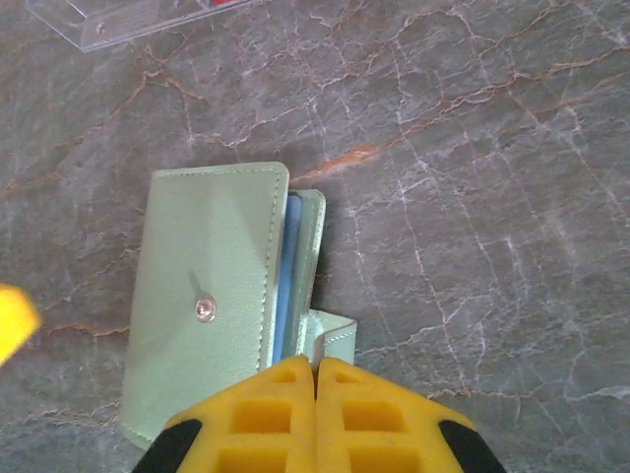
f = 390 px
Question: Estimate the distance that separates the spot at (x=575, y=326) and the spot at (x=61, y=342). Give it in centimeters. Tell me briefly.
Answer: Measured in 3D, the distance from the spot at (x=575, y=326) to the spot at (x=61, y=342) is 22.6 cm.

Question: distance from camera to the spot at (x=61, y=342)? Give it in centimeters. Tell me briefly.
Answer: From the lens, the spot at (x=61, y=342) is about 19.8 cm away.

Question: For this image, is the spot at (x=196, y=304) less than 6 cm away from the camera? Write 1 for yes and 0 for no.
Answer: 0

Question: Going by depth from the camera, is the spot at (x=119, y=305) the nearer one relative to the spot at (x=43, y=303)? Write 1 for yes and 0 for no.
Answer: 1

Question: What depth would a depth sensor at the camera report for the spot at (x=295, y=84)? Give it in centimeters. Tell me briefly.
Answer: Seen from the camera, the spot at (x=295, y=84) lies at a depth of 15.4 cm.

Question: Need depth of the spot at (x=225, y=425) from the camera. Give it in centimeters. Tell me briefly.
Answer: The spot at (x=225, y=425) has a depth from the camera of 6.3 cm.

Question: What's the depth to the spot at (x=575, y=326)? Give it in centimeters. Tell me briefly.
Answer: The z-distance from the camera to the spot at (x=575, y=326) is 10.2 cm.

